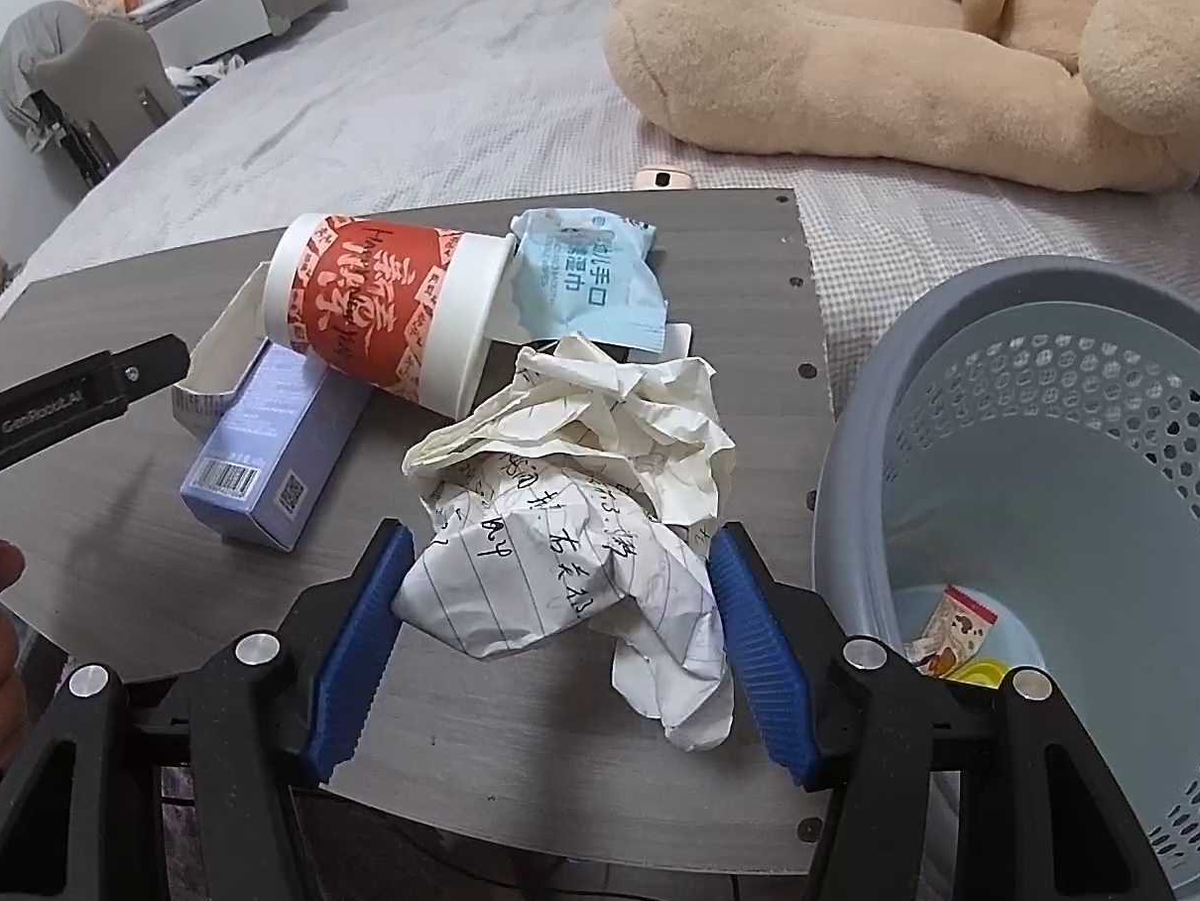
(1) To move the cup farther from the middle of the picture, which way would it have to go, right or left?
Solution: Left
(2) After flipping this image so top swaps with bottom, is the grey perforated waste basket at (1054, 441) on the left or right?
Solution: Right
